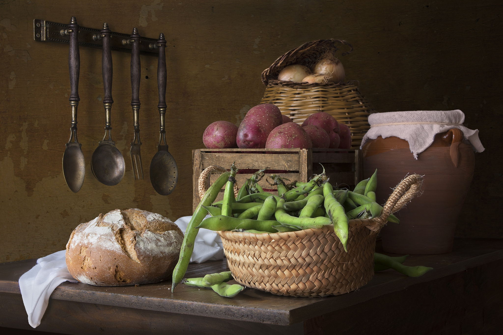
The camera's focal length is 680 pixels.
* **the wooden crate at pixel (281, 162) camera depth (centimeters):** 112.1
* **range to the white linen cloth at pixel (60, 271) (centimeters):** 100.8
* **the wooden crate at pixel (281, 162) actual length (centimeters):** 28.9
